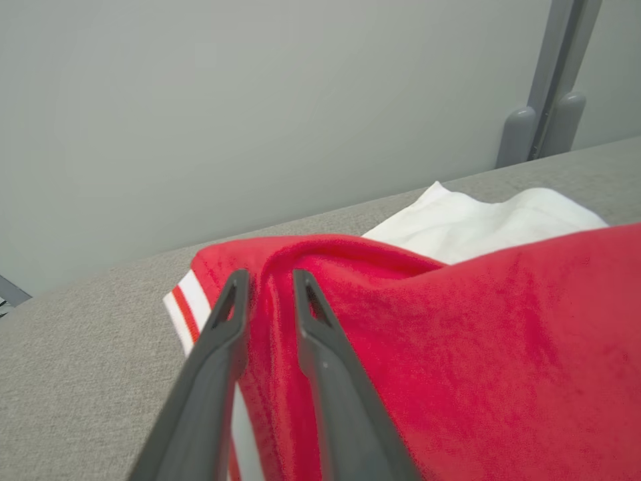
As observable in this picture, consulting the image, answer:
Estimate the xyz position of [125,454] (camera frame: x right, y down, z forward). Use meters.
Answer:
(-0.090, 0.099, 0.136)

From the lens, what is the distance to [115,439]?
141mm

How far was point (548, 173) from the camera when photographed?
0.21 metres

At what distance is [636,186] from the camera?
0.19 m

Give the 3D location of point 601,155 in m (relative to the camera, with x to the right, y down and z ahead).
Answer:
(0.169, -0.051, 0.215)

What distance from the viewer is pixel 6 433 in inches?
6.08

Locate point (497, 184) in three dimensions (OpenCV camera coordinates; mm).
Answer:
(109, -34, 217)

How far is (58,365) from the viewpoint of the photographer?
180 millimetres

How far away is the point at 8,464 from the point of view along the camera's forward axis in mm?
142

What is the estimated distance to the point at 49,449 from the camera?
14.3 cm

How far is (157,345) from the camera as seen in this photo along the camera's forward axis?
175 mm

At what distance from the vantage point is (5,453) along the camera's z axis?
0.15 metres
